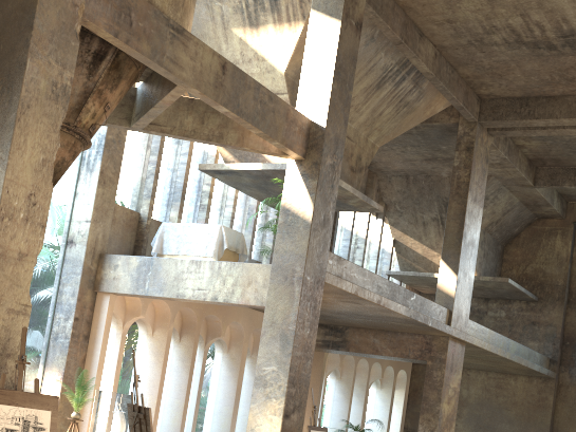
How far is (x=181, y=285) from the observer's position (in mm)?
16081

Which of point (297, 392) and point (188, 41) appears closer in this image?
point (188, 41)

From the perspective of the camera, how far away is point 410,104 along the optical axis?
20.8m

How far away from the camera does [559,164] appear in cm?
2590

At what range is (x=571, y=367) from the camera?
93.8 ft

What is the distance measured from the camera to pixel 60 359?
1650cm

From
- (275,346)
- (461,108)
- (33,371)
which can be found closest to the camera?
(275,346)

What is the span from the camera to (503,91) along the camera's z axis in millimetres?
21213

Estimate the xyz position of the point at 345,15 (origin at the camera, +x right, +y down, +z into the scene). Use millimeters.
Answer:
(905, -3222, 15438)

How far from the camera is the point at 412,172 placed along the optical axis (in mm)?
26745

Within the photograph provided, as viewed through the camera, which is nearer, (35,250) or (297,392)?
(35,250)

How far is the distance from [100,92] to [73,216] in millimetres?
5475

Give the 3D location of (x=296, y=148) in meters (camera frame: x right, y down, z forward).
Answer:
(0.12, -1.05, 14.76)

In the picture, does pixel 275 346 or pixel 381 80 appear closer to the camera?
pixel 275 346

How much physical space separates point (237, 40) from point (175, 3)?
5.65m

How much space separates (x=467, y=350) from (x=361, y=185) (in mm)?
6123

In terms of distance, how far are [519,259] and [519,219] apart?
1458mm

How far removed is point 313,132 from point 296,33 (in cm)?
282

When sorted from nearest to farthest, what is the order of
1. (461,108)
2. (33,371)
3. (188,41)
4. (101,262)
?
(188,41)
(101,262)
(461,108)
(33,371)

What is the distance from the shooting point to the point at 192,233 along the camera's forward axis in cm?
1705

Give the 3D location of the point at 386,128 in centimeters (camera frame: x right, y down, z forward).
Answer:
(215, -191, 2093)

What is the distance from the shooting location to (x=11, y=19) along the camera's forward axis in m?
8.82

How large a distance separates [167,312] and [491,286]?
12379 millimetres
